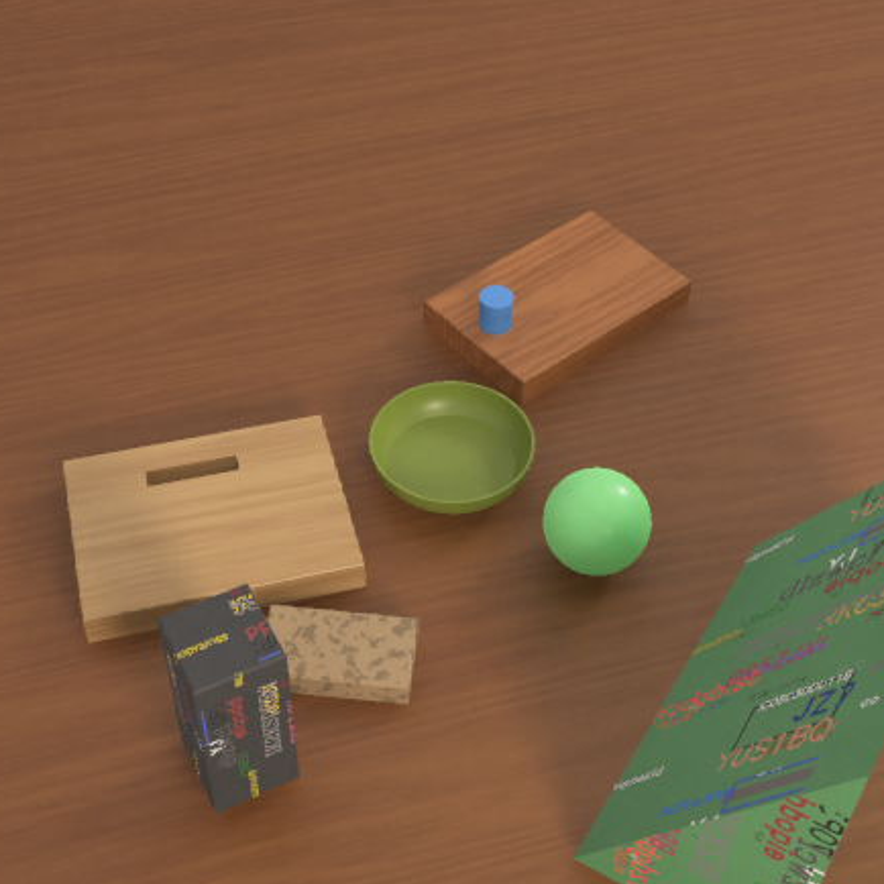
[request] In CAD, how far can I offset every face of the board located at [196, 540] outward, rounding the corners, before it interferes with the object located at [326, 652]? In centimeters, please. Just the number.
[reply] 0.6
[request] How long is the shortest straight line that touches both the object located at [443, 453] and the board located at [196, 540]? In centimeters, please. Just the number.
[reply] 1.3
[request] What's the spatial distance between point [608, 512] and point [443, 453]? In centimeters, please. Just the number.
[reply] 8.3
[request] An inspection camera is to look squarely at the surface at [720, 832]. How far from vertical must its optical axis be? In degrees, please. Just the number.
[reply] 90
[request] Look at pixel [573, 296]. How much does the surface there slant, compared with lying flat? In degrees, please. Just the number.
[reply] 0
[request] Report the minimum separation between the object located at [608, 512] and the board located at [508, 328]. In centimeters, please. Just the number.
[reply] 5.9
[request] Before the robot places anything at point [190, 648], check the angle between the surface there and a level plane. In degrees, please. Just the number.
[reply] 0
